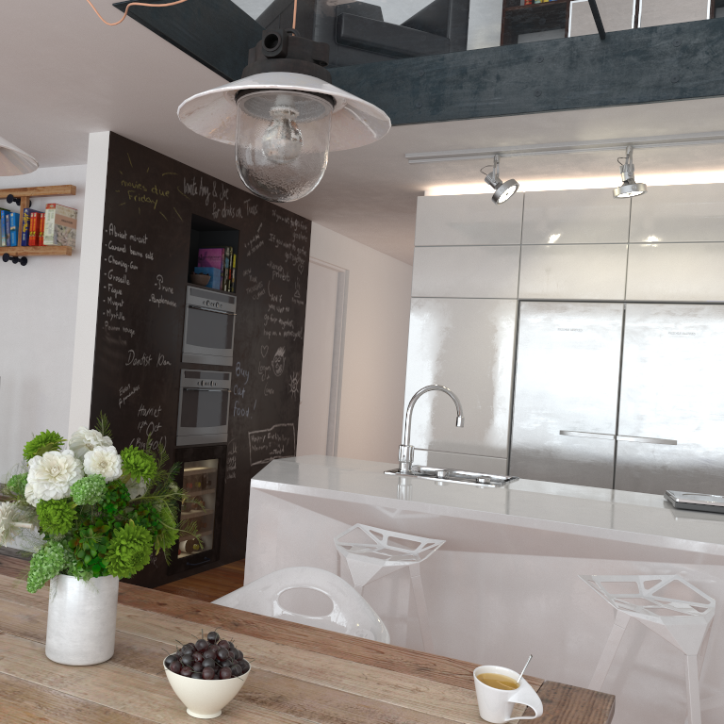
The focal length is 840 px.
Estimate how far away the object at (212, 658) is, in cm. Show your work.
Edges: (163, 663), (250, 664)
Actual span: about 14.5 cm
Apparent span = sqrt((250 - 163)^2 + (664 - 663)^2) = 87 px
Distance = focal length * actual span / apparent span = 840 * 14.5 / 87 = 140.0 cm
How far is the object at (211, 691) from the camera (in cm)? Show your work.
Edges: (164, 671), (248, 676)
Actual span: about 14.0 cm
Apparent span = sqrt((248 - 164)^2 + (676 - 671)^2) = 84 px
Distance = focal length * actual span / apparent span = 840 * 14.0 / 84 = 140.0 cm
